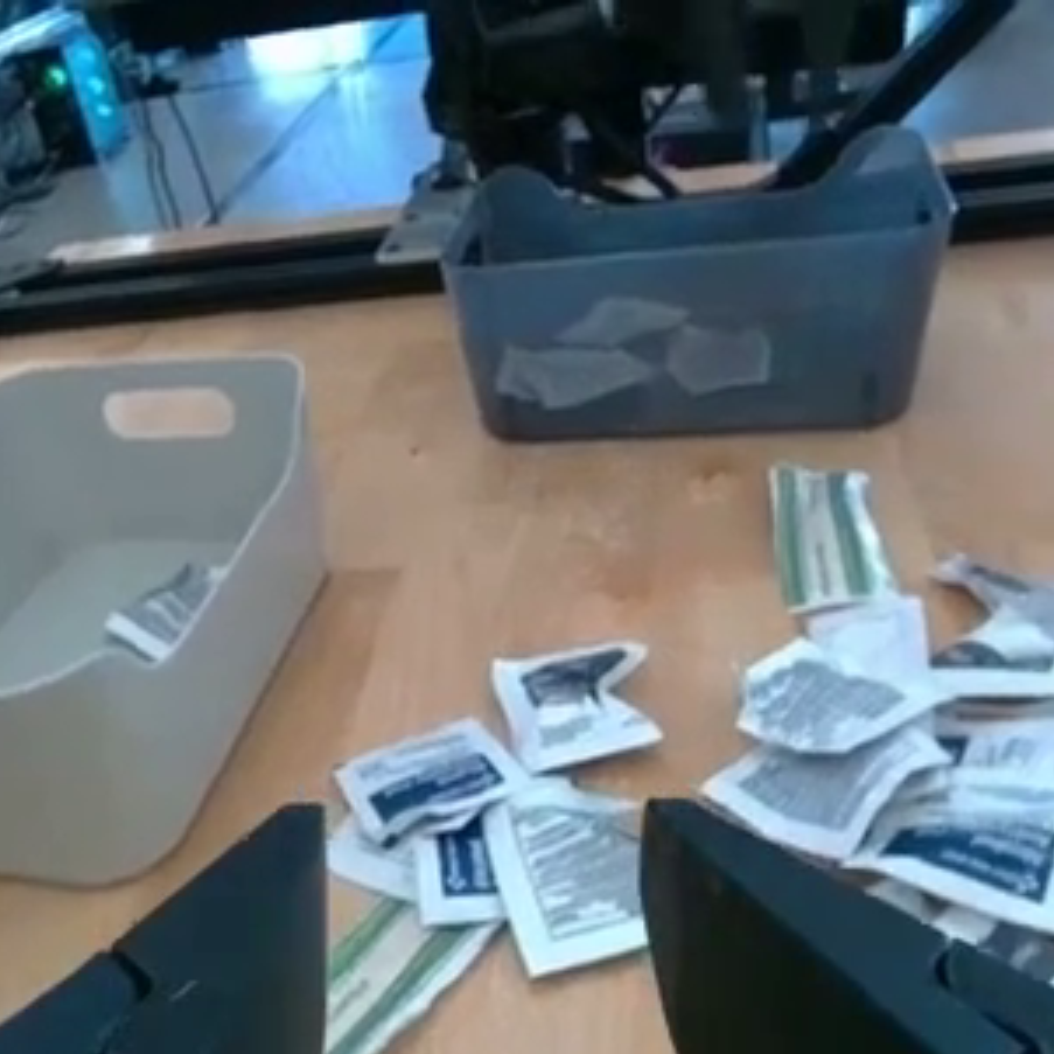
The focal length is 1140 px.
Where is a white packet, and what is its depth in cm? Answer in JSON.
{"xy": [576, 723], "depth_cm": 33.4}
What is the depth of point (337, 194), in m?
3.06
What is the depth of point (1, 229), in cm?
379.3
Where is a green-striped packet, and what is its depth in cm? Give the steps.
Location: (831, 558)
Edges: (775, 543), (870, 522)
Size in the image = sqrt((870 - 775)^2 + (543 - 522)^2) = 97 px
Real size ≈ 3.5 cm
Distance from the camera = focal length * real size / size in the image = 1140 * 3.5 / 97 = 41.1 cm
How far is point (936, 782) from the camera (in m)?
0.29
